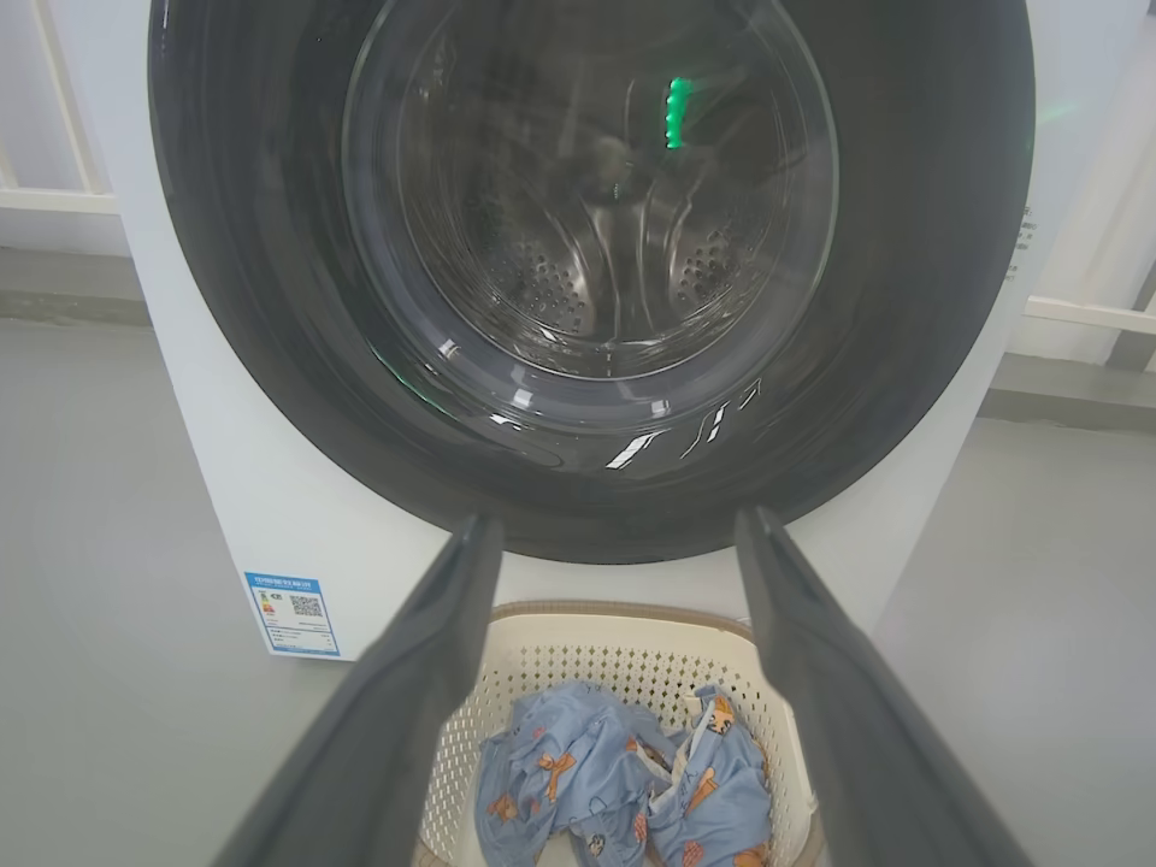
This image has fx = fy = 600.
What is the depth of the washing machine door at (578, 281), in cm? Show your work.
Physical size ≈ 45.9 cm
Endpoints: (198, 281), (1001, 281)
Apparent size = 1001 - 198 = 803 px
Distance from the camera = focal length × physical size / apparent size = 600 × 45.9 / 803 = 34.3 cm
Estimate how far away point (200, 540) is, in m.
0.69
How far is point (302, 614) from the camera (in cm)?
52.6
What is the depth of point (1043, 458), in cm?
110.0
